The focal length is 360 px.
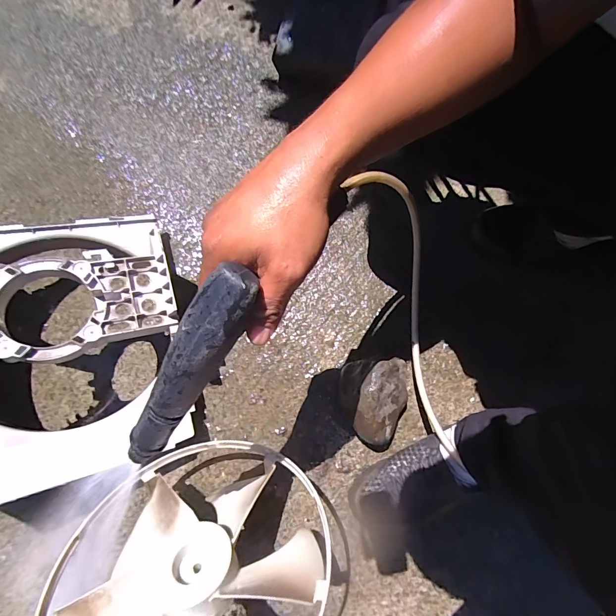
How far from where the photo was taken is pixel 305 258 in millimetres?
248

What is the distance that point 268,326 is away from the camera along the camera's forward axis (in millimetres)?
267

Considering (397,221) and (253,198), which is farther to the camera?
(397,221)

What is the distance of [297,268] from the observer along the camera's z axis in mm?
246

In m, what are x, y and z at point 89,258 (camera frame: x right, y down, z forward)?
(-0.298, -0.068, 0.490)

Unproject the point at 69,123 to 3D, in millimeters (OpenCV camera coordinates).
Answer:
(-495, -382, 743)

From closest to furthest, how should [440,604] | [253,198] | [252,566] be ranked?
[253,198] → [252,566] → [440,604]

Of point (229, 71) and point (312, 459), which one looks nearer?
point (312, 459)

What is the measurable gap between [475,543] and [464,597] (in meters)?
0.081

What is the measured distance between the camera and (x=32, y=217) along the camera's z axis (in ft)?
2.299

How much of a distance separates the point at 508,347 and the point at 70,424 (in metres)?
0.784

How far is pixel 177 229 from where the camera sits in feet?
2.256

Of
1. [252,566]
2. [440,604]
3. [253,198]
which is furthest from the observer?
[440,604]

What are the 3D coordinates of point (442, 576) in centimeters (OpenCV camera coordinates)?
(21.5, 42.8, 57.2)

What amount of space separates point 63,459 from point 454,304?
692 mm

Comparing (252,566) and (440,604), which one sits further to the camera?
(440,604)

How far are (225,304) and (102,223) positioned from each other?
1.643 ft

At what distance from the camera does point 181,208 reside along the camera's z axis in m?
0.696

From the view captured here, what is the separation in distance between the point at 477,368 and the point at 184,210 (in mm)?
633

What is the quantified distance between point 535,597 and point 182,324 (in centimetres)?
70.6

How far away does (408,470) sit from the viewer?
544 mm

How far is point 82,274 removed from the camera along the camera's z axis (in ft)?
1.596

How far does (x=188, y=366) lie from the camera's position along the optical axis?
259 millimetres
